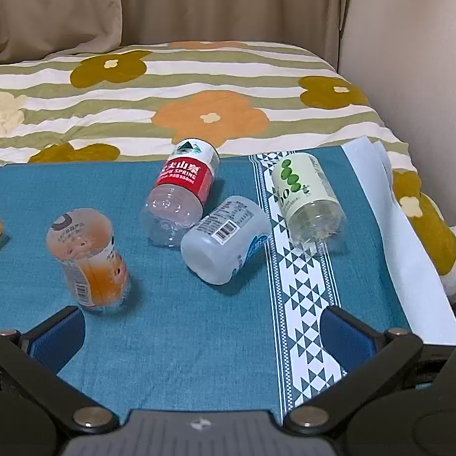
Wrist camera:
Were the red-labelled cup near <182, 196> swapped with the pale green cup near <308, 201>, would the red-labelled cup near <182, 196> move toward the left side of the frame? no
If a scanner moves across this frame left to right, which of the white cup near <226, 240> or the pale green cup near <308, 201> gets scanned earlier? the white cup
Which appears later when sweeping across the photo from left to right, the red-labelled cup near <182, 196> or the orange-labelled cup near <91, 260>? the red-labelled cup
